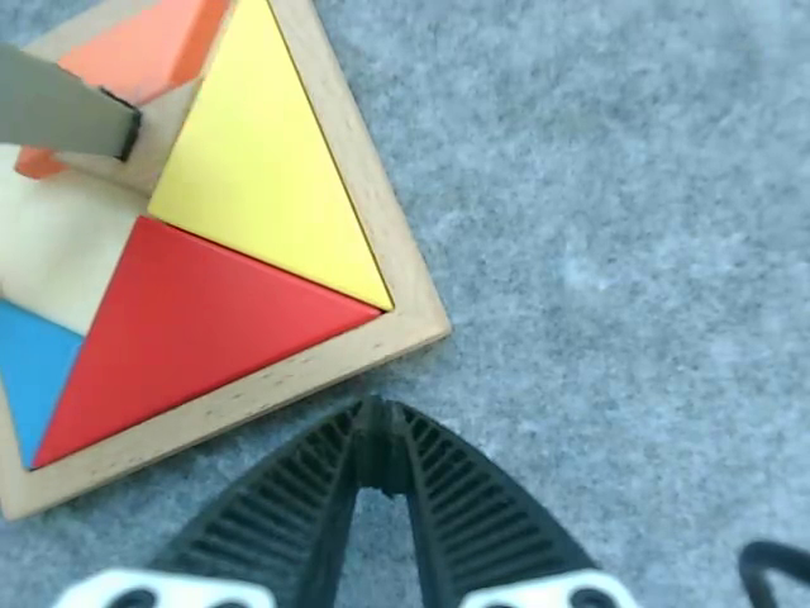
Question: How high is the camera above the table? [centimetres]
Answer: 13.6 cm.

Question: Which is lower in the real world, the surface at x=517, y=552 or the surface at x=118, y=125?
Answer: The surface at x=118, y=125.

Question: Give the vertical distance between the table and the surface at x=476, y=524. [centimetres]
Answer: 4.3 cm.

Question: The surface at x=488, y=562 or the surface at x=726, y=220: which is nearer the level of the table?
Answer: The surface at x=726, y=220.

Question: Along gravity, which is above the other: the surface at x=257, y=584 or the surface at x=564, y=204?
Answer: The surface at x=257, y=584.

